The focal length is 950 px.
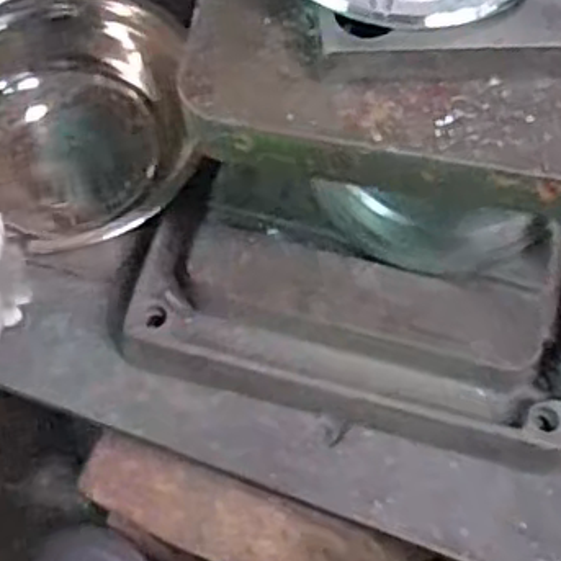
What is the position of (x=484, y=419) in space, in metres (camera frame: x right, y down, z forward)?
(0.134, 0.090, 0.644)

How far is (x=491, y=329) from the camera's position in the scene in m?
0.640

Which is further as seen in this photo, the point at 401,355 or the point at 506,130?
the point at 401,355

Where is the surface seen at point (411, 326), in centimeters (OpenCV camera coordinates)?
(8.8, 3.0, 65.4)

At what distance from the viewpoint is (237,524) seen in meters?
0.985

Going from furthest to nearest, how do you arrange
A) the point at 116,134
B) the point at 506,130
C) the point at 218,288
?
the point at 116,134 > the point at 218,288 > the point at 506,130

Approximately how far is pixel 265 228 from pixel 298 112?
0.259 metres

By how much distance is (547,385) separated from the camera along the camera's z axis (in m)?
0.654

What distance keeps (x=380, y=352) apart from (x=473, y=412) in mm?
72

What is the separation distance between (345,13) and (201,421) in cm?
36.1

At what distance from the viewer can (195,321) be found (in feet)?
2.150

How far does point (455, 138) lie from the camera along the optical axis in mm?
401

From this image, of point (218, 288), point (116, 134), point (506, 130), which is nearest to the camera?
point (506, 130)

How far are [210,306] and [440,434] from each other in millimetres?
177

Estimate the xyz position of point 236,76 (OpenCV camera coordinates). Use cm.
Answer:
(-1.9, -8.9, 40.8)

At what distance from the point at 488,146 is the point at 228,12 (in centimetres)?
13.0

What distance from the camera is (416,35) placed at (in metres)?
0.396

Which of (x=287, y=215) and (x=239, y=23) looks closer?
(x=239, y=23)

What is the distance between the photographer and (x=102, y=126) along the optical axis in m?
0.705

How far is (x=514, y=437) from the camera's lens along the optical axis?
63.9cm

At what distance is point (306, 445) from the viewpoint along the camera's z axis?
0.682 m

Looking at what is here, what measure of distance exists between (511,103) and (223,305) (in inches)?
11.88

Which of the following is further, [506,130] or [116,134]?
[116,134]
